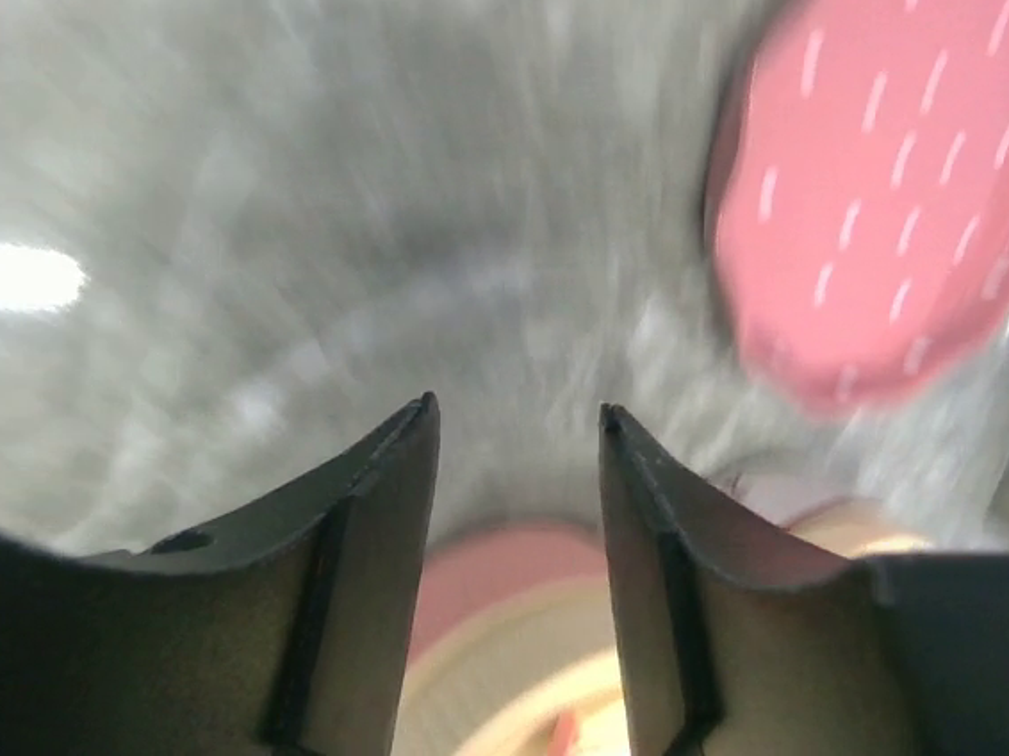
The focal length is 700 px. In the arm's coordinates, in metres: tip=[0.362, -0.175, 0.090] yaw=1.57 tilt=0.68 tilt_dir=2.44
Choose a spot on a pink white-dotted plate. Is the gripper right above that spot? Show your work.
Pink white-dotted plate: at (894, 189)
Where the gripper would land: (409, 303)
Error right in the image ~ 0.193 m
Error up in the image ~ 0.023 m
Image right, in the arm's axes = (cos(yaw), sin(yaw)) = (cos(1.57), sin(1.57)) = (0.001, 1.000)
Image up, in the arm's axes = (-sin(yaw), cos(yaw)) = (-1.000, 0.001)
Move = error right * image right + error up * image up = 0.193 * (0.001, 1.000) + 0.023 * (-1.000, 0.001) = (-0.023, 0.193) m
New position = tip + move = (0.362, -0.175) + (-0.023, 0.193) = (0.339, 0.018) m
Length of the move = sqrt((-0.023)**2 + 0.193**2) = 0.194 m
Lined up (within 0.02 m)? 0.194 >= 0.02, so no
